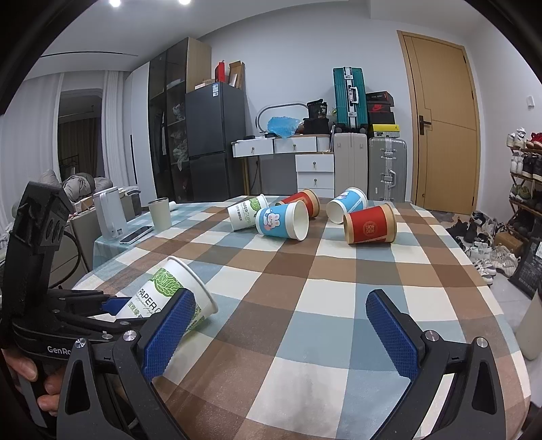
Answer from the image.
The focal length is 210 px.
is the spot at (284, 321) more distant from the lens than the red cup at pixel (369, 224)
Yes or no? Not visible? Then just say missing. Answer: no
Is a phone in the frame? Yes or no? Answer: yes
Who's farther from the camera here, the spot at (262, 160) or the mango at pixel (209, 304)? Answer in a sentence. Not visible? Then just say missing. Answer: missing
Is distance camera to the checked tablecloth at pixel (305, 270) smaller than 5 in? Yes or no? Not visible? Then just say missing. Answer: no
